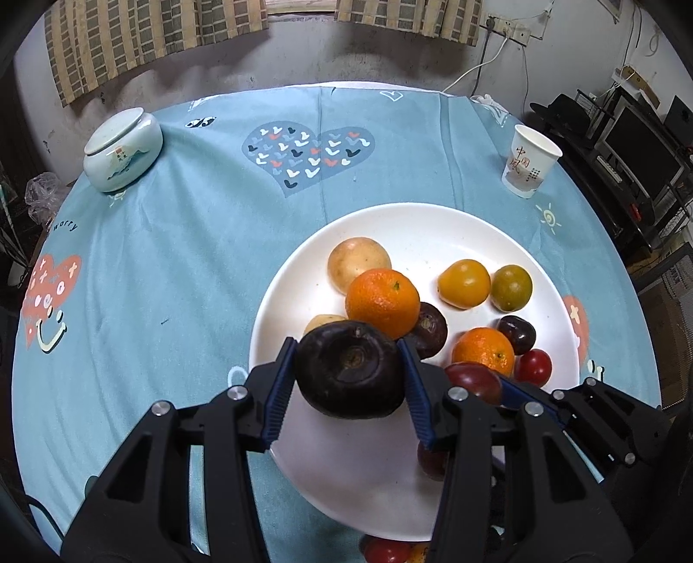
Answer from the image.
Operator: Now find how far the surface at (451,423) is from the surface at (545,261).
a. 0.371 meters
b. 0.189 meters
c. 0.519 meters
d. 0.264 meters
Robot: d
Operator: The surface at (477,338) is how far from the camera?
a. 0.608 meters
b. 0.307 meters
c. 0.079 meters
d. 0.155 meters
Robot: d
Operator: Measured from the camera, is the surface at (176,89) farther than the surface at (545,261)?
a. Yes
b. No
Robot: a
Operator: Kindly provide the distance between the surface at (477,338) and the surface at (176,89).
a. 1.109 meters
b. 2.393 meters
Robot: a
